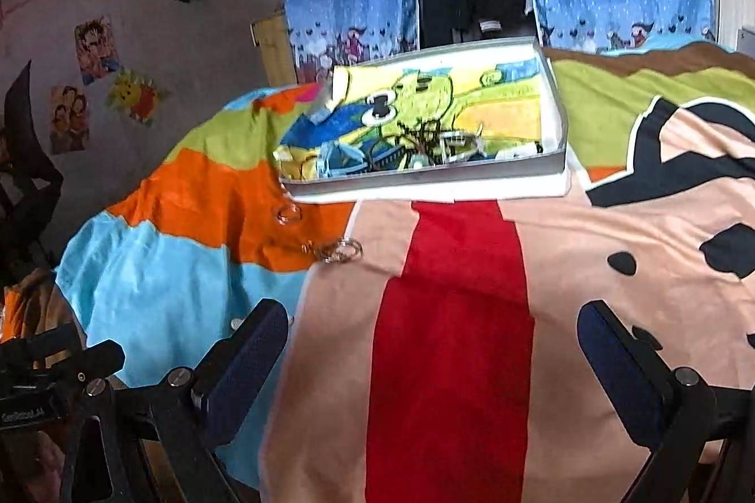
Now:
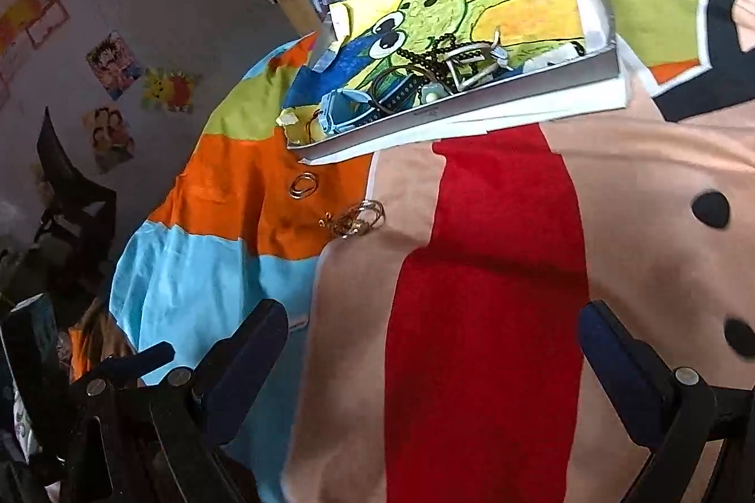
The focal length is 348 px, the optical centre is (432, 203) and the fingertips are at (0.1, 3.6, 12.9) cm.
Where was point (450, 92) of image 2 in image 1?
[433, 164]
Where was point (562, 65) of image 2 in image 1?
[523, 158]
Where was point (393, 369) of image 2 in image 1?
[375, 362]
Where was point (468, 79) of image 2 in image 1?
[451, 157]
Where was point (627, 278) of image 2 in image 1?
[559, 308]
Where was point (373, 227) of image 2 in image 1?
[351, 259]
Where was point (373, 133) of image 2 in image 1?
[361, 184]
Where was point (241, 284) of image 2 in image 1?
[225, 284]
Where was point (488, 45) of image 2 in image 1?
[473, 134]
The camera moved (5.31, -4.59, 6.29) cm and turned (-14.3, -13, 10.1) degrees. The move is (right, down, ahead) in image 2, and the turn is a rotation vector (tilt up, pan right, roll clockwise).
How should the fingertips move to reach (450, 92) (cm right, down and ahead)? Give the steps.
Same point in image 1: (433, 164)
Lens distortion: small
Without the rotation = (433, 164) rotated by (14.3, 13, -10.1) degrees = (500, 62)
Disparity in x = 500 - 450 = 50 px
Pixels from centre = 500 - 432 = 68 px
Depth = (focal length · move right - pixels from centre · move ahead) / disparity = (348 · 5.31 - 68 · 6.29) / 50 = (1847.88 - 427.72) / 50 = 1420.16 / 50 = 28.4 cm
Right of the camera ≈ 1.5 cm
Down from the camera ≈ -9.4 cm
Offset = (right, down, depth) - fingertips = (1.5, -9.4, 28.4) - (0.1, 3.6, 12.9) = (1.4, -13.0, 15.5) cm
Between the fingers? no
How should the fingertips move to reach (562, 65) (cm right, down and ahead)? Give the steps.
Same point in image 1: (523, 158)
Lens distortion: too large to triangulate
Depth ≈ 22.3 cm
Right of the camera ≈ 9.3 cm
Down from the camera ≈ -10.0 cm
Offset = (right, down, depth) - fingertips = (9.3, -10.0, 22.3) - (0.1, 3.6, 12.9) = (9.2, -13.6, 9.4) cm
Between the fingers? no
